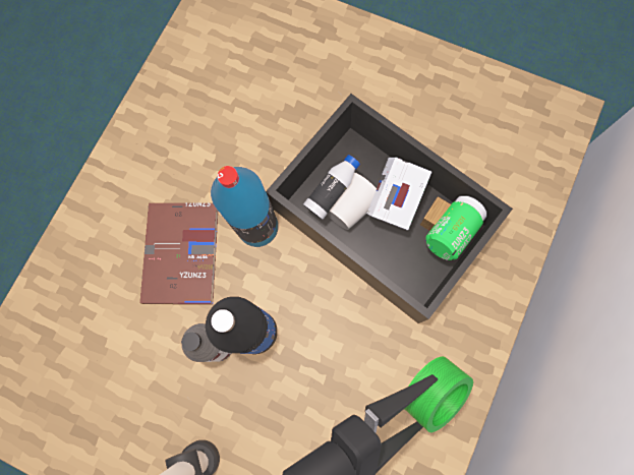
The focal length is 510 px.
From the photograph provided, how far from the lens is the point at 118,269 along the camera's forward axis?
106.5 cm

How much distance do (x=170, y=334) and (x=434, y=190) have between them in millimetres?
618

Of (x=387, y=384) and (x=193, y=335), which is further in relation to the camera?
(x=387, y=384)

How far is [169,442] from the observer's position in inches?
38.67

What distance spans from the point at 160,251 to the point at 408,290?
512 mm

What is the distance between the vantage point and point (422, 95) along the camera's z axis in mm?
1131

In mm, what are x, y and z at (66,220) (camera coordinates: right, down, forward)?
(-535, -37, 1093)

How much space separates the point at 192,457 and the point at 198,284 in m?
0.326

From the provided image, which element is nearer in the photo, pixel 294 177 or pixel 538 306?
pixel 294 177

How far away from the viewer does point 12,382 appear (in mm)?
1019

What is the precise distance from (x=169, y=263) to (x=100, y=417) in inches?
12.79

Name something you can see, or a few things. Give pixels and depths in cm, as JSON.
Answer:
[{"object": "cup", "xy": [352, 202], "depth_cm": 99.4}, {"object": "jar", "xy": [456, 228], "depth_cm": 92.6}, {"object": "box", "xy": [399, 192], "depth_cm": 94.6}, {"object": "bottle", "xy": [332, 187], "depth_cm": 96.6}]

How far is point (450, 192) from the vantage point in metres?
1.038

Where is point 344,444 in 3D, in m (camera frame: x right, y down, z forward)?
(0.034, 0.256, 0.629)

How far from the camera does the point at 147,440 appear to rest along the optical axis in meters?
0.985

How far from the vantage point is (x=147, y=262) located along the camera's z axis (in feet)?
3.428

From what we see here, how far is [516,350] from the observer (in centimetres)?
116.3
